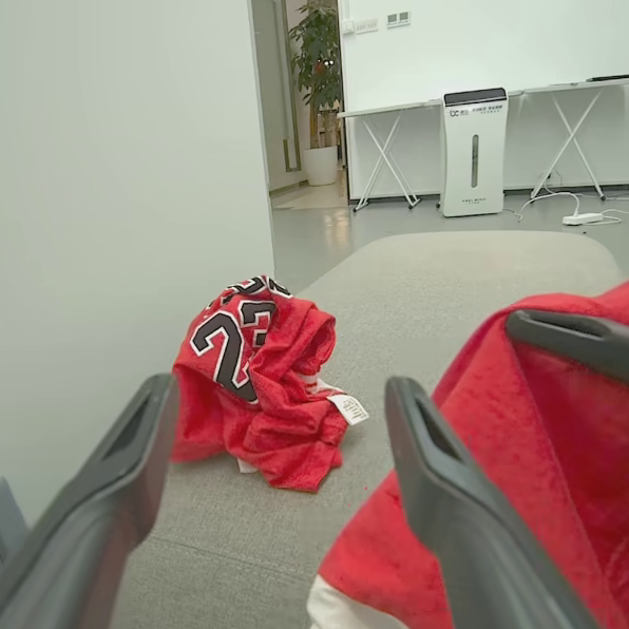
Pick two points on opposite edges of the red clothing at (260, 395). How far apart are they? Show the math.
Real span ≈ 14.0 cm
Opposite edges: (247, 462), (282, 287)
Apparent span = √((282 − 247)² + (462 − 287)²) = 178 px
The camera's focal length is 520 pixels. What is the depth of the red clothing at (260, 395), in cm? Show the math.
Depth = focal length × real span ÷ apparent span = 520 × 14.0 ÷ 178 = 40.9 cm
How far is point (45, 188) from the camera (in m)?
0.714
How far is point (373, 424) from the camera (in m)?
0.442
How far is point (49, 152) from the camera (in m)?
0.717
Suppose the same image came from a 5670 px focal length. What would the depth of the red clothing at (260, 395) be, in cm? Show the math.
Depth = focal length × real span ÷ apparent span = 5670 × 14.0 ÷ 178 = 446.0 cm
